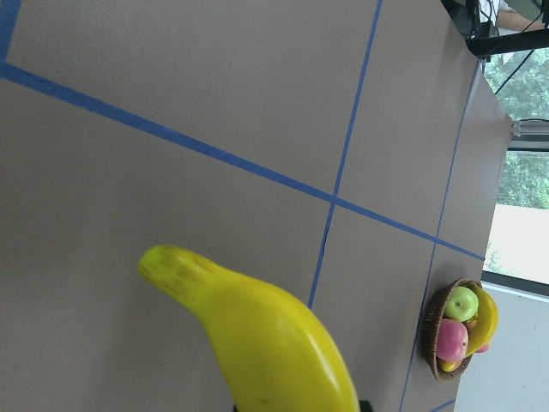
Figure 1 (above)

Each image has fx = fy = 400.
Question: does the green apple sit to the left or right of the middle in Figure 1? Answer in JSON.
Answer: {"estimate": "right"}

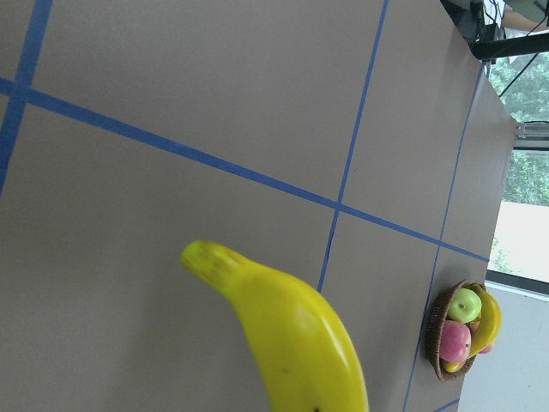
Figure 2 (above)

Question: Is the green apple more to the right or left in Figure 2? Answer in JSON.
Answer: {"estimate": "right"}

